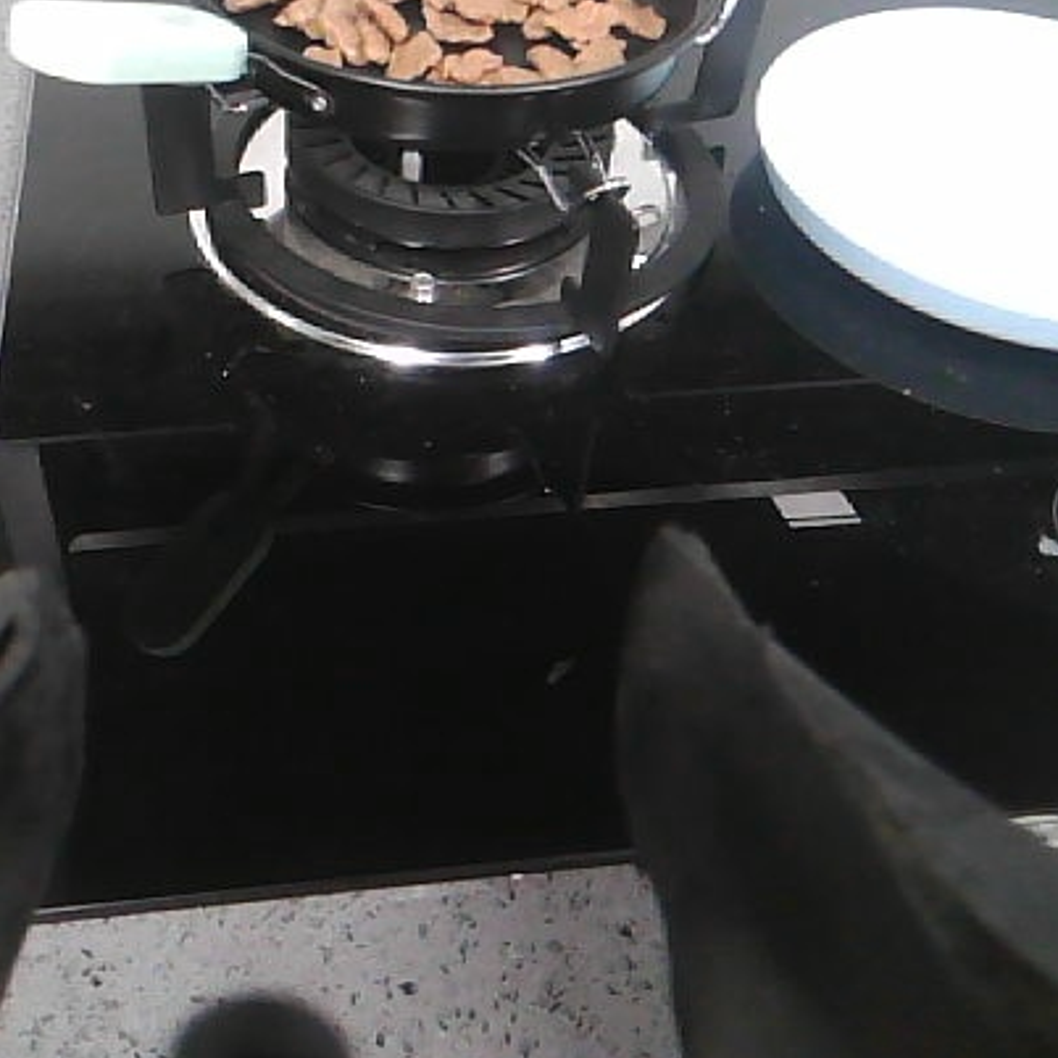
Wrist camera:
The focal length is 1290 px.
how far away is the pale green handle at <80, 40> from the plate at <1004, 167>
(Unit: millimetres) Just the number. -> 346
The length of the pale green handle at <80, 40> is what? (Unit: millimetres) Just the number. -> 59
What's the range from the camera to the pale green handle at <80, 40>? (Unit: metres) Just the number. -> 0.293
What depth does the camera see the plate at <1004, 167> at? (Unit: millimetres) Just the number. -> 474
